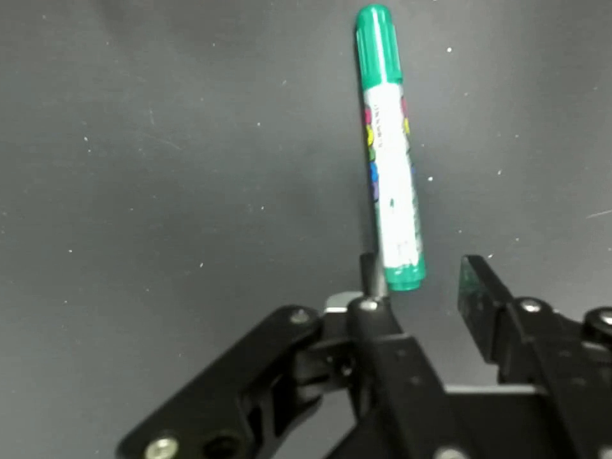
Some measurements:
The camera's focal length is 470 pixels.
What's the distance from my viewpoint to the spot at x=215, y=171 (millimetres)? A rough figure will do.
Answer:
about 224 millimetres
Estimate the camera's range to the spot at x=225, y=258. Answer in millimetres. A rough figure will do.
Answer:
about 230 millimetres
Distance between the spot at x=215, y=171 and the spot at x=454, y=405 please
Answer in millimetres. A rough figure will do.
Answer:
about 165 millimetres
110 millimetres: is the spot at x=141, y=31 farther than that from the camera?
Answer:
yes
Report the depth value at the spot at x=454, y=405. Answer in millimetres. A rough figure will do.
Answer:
about 87 millimetres
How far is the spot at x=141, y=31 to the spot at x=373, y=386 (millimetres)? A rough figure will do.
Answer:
about 195 millimetres
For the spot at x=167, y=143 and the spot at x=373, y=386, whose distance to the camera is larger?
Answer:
the spot at x=167, y=143
